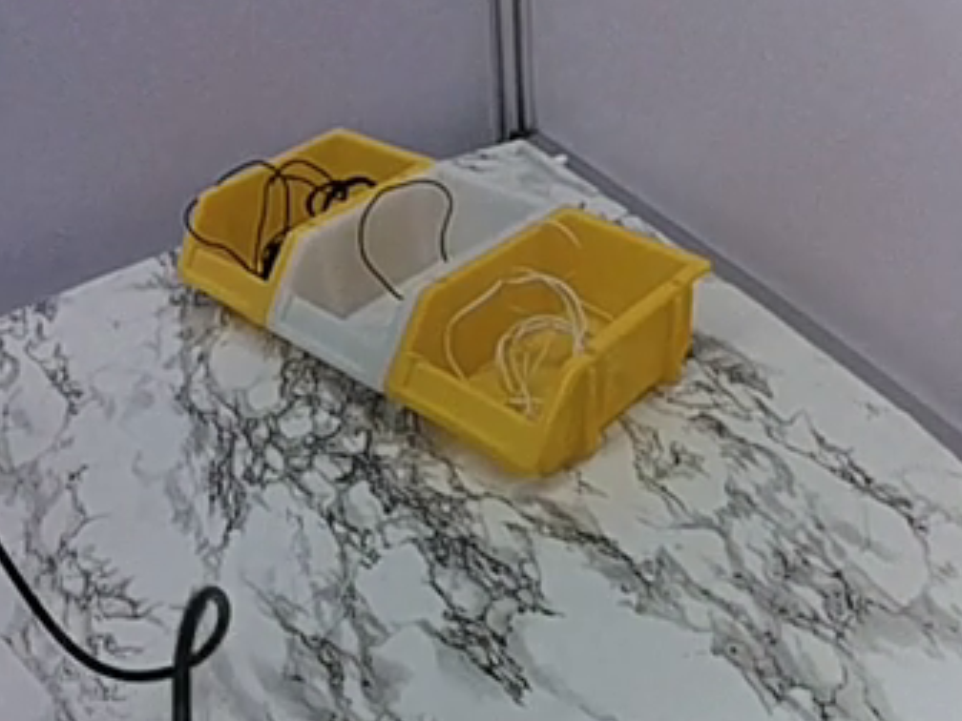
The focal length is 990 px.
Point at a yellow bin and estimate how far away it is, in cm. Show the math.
Position in the image: (465, 316)
Opposite edges: (423, 292), (658, 383)
Size in pixels = sqrt((658 - 423)^2 + (383 - 292)^2) = 252 px
True size ≈ 15.7 cm
Distance from the camera = focal length * true size / size in pixels = 990 * 15.7 / 252 = 61.7 cm
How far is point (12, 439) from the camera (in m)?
0.617
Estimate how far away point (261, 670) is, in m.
0.481
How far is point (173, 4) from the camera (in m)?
0.728
